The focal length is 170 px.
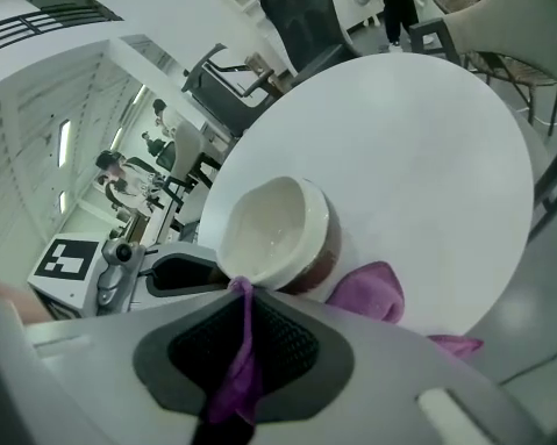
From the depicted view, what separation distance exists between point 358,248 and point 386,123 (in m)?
0.150

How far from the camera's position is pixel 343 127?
8.67 inches

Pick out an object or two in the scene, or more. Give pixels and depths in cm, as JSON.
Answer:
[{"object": "cloth", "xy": [370, 292], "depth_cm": 11.7}]

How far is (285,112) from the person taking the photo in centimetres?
33.2

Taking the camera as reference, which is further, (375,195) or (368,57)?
(368,57)

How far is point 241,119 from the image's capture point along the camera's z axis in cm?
188.4

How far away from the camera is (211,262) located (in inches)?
6.57

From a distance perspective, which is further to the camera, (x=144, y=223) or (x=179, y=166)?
(x=144, y=223)

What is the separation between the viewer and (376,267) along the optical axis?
0.125 meters

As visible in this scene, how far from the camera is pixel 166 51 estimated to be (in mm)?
1716

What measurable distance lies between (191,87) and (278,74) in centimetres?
163.4

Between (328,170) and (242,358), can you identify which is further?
(328,170)

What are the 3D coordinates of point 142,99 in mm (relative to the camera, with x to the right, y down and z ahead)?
(-3178, -2937, 2828)

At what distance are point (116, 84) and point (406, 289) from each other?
475.7 centimetres

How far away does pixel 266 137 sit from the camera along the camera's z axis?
1.096 ft

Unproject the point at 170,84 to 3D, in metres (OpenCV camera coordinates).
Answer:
(-1.409, -1.869, 1.668)

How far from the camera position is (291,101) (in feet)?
1.104

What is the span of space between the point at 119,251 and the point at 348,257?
212 mm
